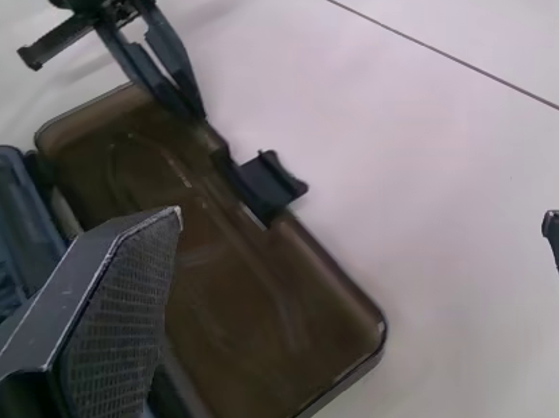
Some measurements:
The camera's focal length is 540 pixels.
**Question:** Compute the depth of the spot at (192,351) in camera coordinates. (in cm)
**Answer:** 20.8 centimeters

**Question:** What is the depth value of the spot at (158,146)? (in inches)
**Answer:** 10.8 inches

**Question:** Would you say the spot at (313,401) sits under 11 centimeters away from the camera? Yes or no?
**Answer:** no

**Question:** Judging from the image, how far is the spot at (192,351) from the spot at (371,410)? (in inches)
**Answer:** 2.8 inches

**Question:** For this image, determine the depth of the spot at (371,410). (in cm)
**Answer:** 19.2 centimeters

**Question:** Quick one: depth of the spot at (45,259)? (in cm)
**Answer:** 23.1 centimeters

